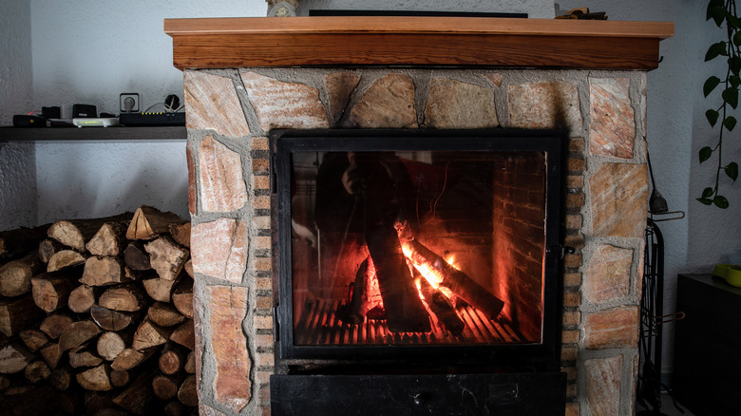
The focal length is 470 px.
The orange-toned stone at (230, 346) has a width of 0.09 metres.
Width-wise, the cut log at (395, 280) comes in at 0.09 metres.
The actual distance between the burning log at (454, 279) and the metal grate at (378, 331) is close to 0.24 metres.
